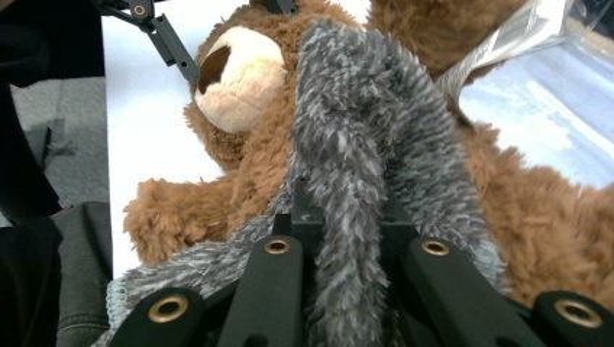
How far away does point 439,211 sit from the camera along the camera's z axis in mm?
93

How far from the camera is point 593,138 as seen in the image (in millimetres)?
268

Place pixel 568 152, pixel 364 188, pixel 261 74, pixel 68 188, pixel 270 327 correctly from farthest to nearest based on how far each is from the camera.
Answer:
pixel 68 188, pixel 568 152, pixel 261 74, pixel 364 188, pixel 270 327

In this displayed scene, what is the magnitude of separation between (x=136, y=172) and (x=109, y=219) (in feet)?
0.497

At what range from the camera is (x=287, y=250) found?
0.070 meters

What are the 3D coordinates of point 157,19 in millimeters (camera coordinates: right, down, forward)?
(-86, -88, 179)

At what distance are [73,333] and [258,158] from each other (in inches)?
9.14

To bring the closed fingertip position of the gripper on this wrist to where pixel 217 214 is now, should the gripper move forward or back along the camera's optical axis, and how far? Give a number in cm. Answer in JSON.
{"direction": "forward", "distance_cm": 7.0}

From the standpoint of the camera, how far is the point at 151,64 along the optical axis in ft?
1.128

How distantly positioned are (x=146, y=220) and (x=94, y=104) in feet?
4.803

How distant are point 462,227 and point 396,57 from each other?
0.058 metres

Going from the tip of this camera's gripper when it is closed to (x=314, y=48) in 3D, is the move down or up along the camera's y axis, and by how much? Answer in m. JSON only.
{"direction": "up", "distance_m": 0.048}

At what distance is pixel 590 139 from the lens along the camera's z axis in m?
0.267

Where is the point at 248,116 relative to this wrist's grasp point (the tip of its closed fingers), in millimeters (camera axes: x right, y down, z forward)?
(-42, -39, 66)

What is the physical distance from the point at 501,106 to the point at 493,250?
0.261 metres

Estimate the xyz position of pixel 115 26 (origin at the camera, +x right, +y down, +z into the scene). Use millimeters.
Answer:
(-242, -186, 395)

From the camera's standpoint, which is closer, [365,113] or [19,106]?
[365,113]

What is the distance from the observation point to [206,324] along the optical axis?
0.059m

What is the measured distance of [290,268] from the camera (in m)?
0.064

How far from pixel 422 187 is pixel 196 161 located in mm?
207

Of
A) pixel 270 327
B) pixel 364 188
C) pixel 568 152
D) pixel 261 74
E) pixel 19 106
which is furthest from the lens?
pixel 19 106

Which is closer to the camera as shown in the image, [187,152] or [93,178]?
[187,152]

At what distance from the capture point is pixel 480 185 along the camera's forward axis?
0.099 m

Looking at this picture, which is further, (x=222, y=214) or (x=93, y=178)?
(x=93, y=178)

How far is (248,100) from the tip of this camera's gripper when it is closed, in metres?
0.087

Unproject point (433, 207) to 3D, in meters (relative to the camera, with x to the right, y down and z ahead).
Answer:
(0.038, 0.010, 0.094)

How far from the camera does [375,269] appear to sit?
0.071 metres
